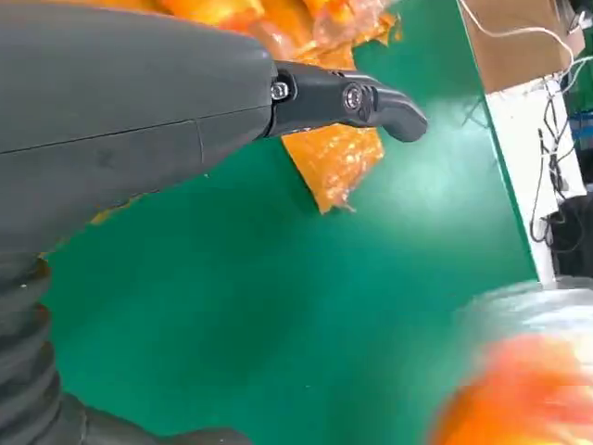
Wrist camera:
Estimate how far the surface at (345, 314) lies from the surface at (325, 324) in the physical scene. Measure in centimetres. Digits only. 2.7
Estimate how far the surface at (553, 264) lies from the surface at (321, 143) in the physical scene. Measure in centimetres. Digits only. 73.3
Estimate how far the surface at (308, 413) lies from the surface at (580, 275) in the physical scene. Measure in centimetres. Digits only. 77.3
